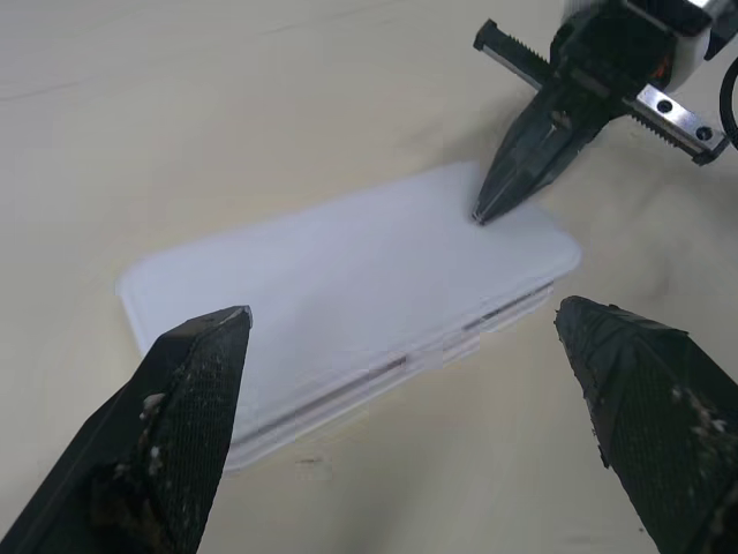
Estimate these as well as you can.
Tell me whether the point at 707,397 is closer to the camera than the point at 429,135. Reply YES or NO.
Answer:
YES
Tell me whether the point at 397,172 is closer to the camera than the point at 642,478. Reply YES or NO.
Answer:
NO
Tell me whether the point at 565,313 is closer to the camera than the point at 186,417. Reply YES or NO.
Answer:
NO
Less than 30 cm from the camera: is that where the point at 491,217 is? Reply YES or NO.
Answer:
YES
